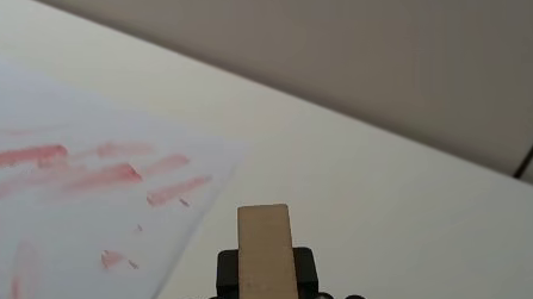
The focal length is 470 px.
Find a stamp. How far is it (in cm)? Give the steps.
Pixel: (264, 251)
Endpoints: (238, 286), (297, 281)
Apparent size = √((297 - 238)² + (286 - 281)²) = 59 px
Real size ≈ 1.8 cm
Depth = focal length · real size / apparent size = 470 · 1.8 / 59 = 14.3 cm
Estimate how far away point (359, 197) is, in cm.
31.0
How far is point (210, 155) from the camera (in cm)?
31.3
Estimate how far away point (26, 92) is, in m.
0.327
